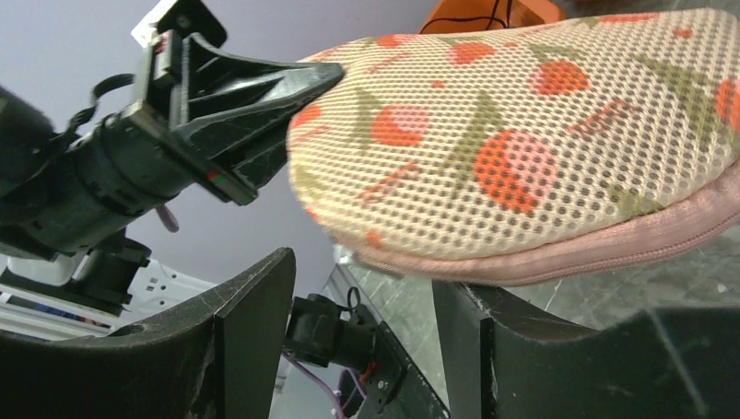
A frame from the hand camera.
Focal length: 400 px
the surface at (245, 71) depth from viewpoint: 0.223 m.
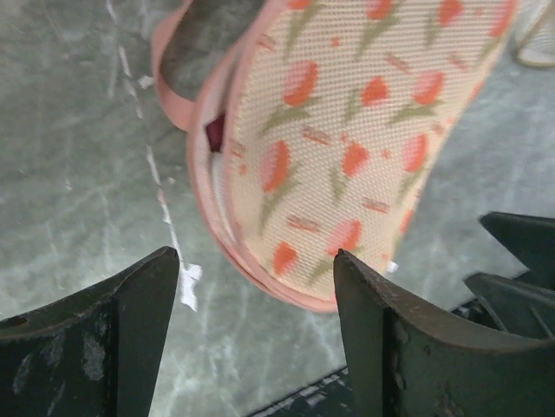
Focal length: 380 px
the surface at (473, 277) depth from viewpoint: 0.231 m.
